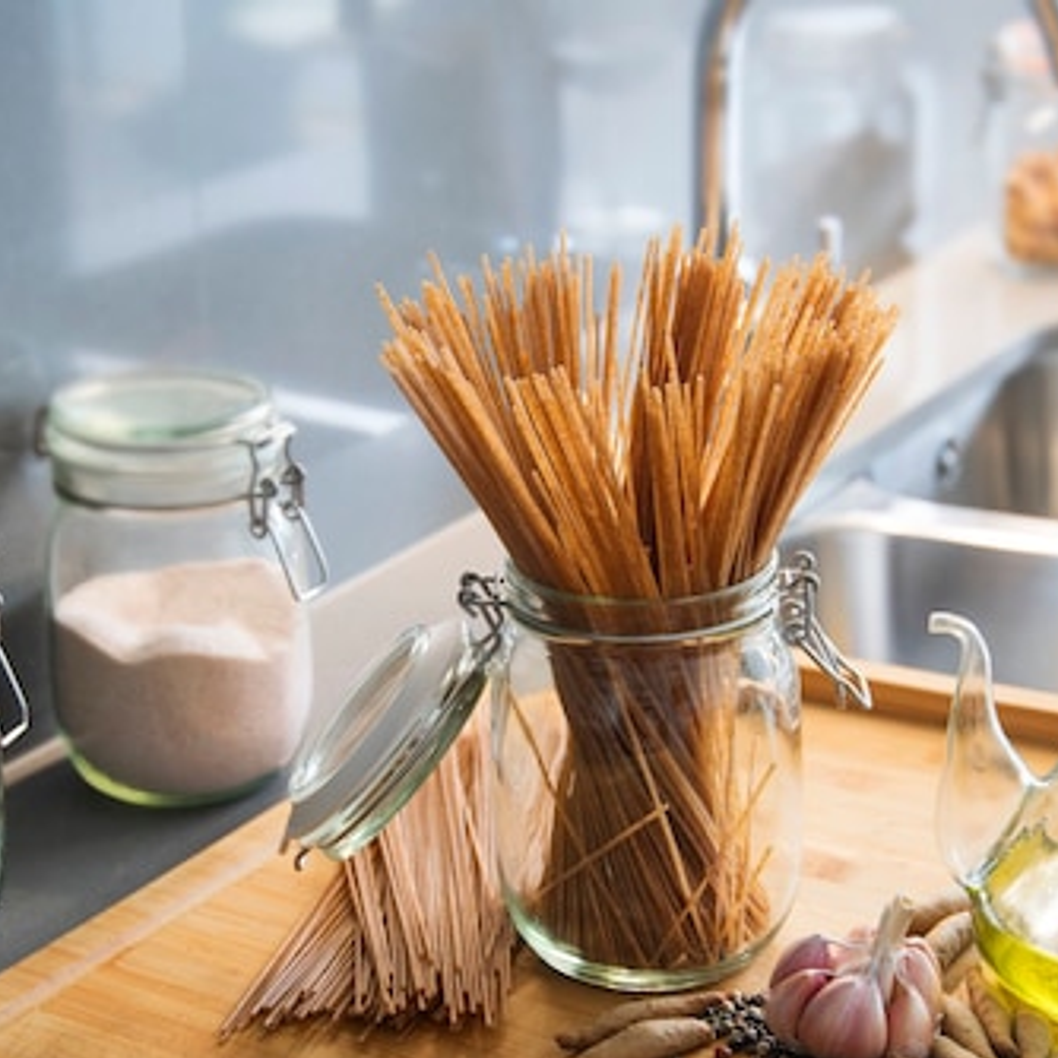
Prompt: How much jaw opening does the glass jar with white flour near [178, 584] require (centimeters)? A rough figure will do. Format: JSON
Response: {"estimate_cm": 11}

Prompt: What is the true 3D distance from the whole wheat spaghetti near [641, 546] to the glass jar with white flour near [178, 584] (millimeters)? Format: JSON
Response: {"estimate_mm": 286}

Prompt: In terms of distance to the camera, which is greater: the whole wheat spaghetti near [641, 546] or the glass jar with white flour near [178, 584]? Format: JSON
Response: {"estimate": "glass jar with white flour"}

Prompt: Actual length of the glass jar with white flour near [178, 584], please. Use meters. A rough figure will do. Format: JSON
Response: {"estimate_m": 0.17}

